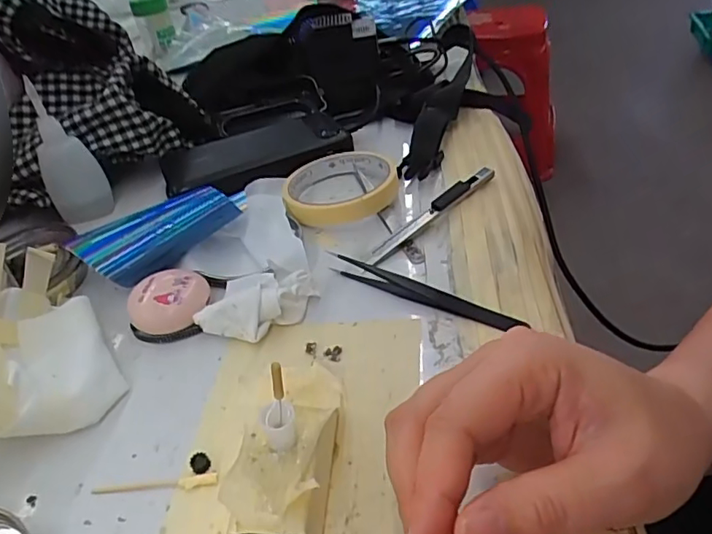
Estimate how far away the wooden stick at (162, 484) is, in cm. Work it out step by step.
Edge pixels: (92, 494), (218, 476)
Physical span parallel to the image plane ≈ 5.8 cm
Apparent span = √((218 - 92)² + (494 - 476)²) = 127 px
Focal length ≈ 560 px
Distance from the camera = focal length × physical span / apparent span = 560 × 5.8 / 127 = 25.6 cm
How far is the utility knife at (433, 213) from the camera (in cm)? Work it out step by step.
Edge pixels: (366, 262), (490, 168)
Physical span parallel to the image plane ≈ 10.9 cm
Apparent span = √((490 - 366)² + (262 - 168)²) = 156 px
Distance from the camera = focal length × physical span / apparent span = 560 × 10.9 / 156 = 39.1 cm
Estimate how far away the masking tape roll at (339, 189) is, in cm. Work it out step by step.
Edge pixels: (282, 199), (398, 178)
Physical span parallel to the image plane ≈ 9.1 cm
Apparent span = √((398 - 282)² + (199 - 178)²) = 118 px
Distance from the camera = focal length × physical span / apparent span = 560 × 9.1 / 118 = 43.2 cm
